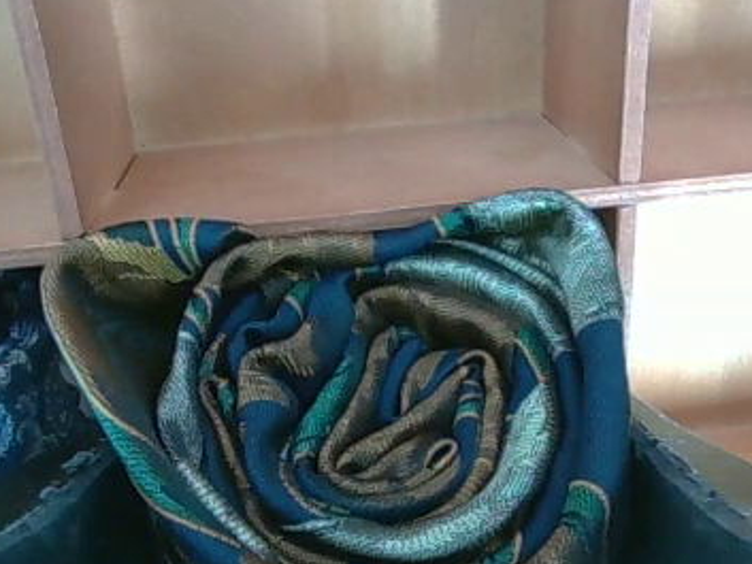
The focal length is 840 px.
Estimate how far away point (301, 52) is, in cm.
15.7
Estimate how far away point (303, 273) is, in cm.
11.6
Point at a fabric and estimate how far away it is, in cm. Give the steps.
Pixel: (367, 428)
Edge pixels: (155, 512), (622, 475)
Apparent size = sqrt((622 - 155)^2 + (512 - 475)^2) = 468 px
True size: about 5.6 cm
Distance from the camera = focal length * true size / apparent size = 840 * 5.6 / 468 = 10.1 cm
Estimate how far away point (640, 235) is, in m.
0.182
